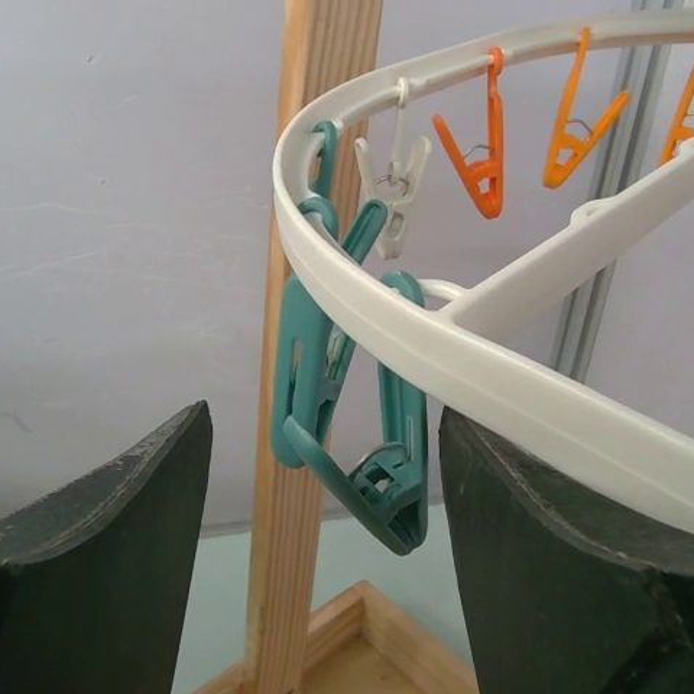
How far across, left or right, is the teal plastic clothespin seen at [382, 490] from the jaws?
Probably 1.6 cm right.
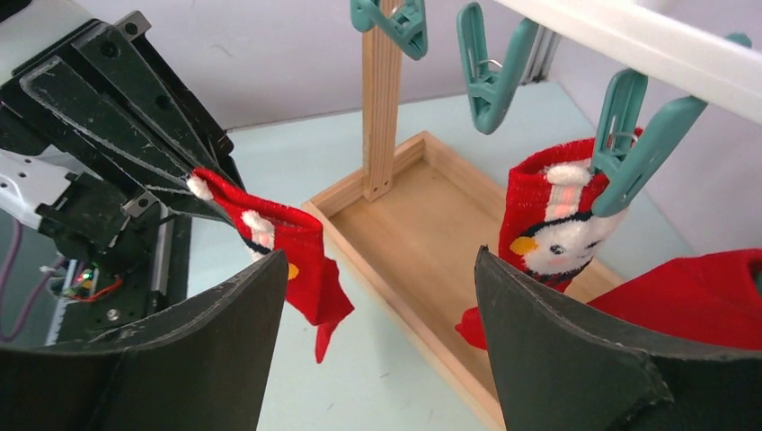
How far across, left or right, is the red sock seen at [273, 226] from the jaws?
Probably 5.2 cm left.
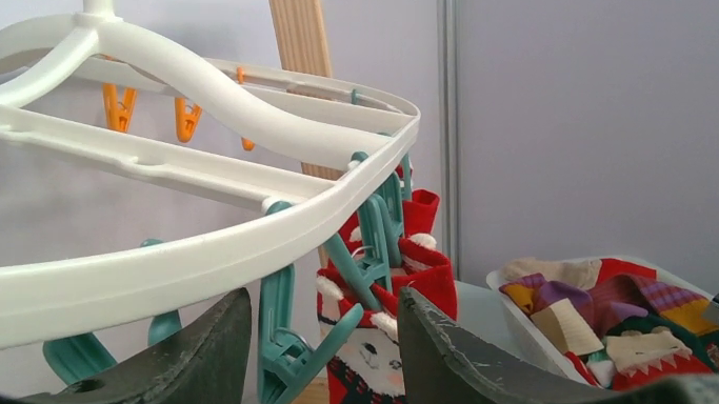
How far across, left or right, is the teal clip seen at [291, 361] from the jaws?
Probably 1.1 cm left.
